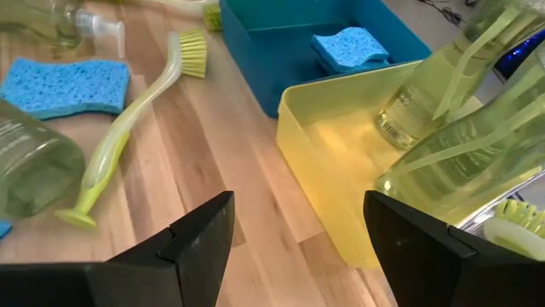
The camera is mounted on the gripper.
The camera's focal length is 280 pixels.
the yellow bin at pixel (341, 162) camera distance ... 33 centimetres.
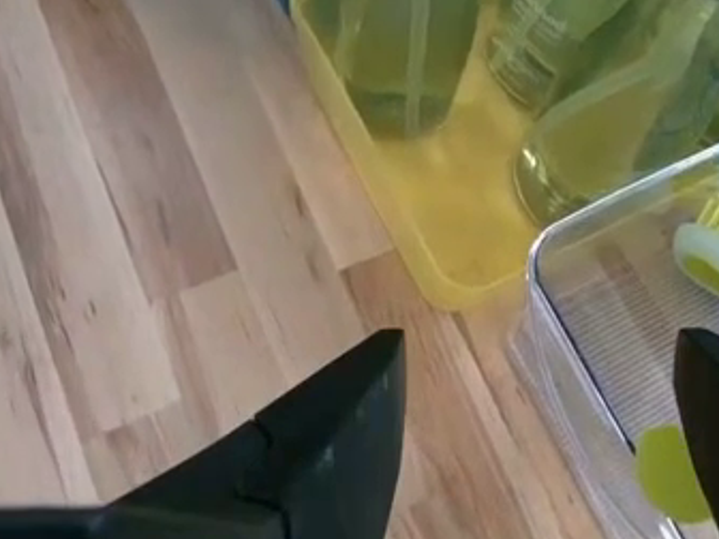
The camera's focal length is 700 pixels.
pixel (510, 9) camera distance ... 36 centimetres.
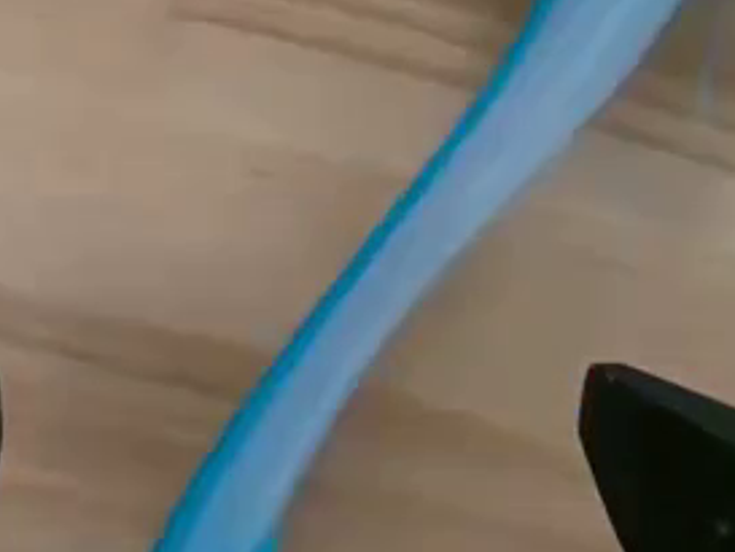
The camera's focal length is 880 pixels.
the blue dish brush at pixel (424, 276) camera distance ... 13 centimetres.
